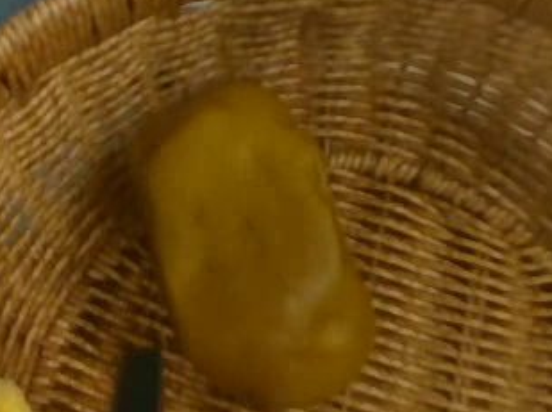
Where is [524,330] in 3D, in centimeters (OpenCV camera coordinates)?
(6.9, 3.5, 31.0)

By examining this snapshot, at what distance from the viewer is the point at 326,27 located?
0.294m

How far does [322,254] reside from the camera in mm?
270

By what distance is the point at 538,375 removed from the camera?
0.306 m

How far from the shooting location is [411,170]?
1.042 feet

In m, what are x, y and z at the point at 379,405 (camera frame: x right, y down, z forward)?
(0.028, 0.055, 0.302)

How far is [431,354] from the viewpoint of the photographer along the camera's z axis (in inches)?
12.08

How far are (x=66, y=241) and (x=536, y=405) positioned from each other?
0.138 m

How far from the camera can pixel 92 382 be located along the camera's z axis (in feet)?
0.989

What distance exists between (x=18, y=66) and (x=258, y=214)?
0.070m

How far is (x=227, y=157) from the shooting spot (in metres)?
0.274

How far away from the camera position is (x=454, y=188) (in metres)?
0.316

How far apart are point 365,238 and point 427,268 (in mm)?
20

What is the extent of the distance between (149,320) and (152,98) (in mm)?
63

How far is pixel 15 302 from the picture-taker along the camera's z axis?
0.294 m

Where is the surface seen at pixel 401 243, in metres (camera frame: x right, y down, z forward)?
(0.036, 0.011, 0.314)

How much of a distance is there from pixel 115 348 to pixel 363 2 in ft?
0.388

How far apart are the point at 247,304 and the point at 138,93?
0.221 feet
